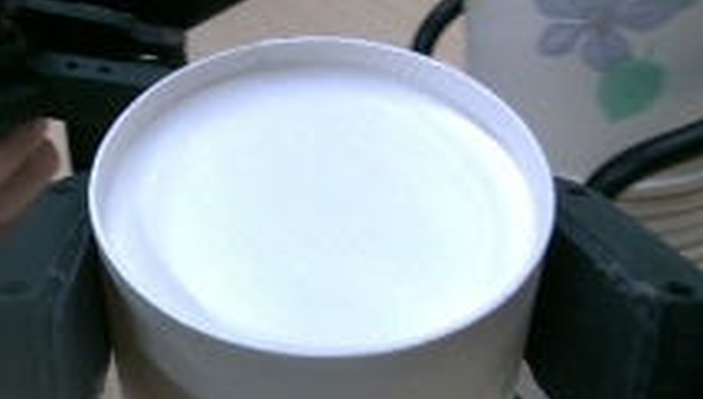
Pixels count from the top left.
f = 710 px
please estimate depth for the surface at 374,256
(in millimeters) 80 millimeters.
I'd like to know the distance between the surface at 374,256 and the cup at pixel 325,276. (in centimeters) 0.6 centimeters.
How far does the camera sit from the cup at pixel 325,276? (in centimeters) 7.7 centimeters.
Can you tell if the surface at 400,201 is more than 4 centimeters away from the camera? Yes.
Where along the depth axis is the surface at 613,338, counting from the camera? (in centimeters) 8.1 centimeters.
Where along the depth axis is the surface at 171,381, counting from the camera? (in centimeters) 7.5 centimeters.
